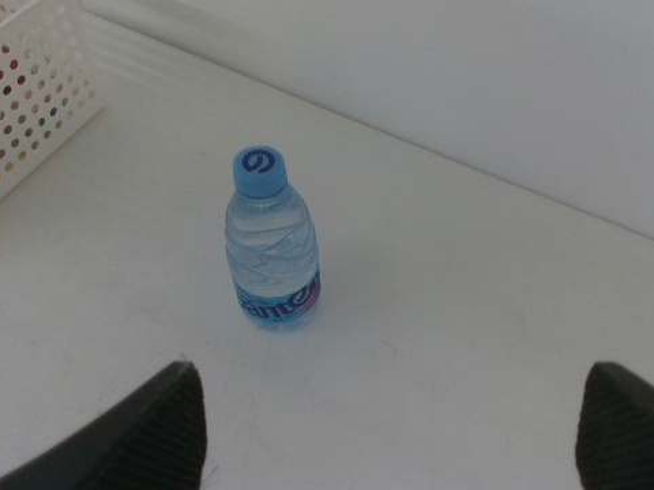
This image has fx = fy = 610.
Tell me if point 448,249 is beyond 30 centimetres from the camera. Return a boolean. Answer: True
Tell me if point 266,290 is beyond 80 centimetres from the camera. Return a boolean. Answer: False
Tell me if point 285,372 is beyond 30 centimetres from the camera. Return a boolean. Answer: True
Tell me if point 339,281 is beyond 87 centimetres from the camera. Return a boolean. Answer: False
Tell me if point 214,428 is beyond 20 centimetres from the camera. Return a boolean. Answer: True
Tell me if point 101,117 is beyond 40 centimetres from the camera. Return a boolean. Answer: True
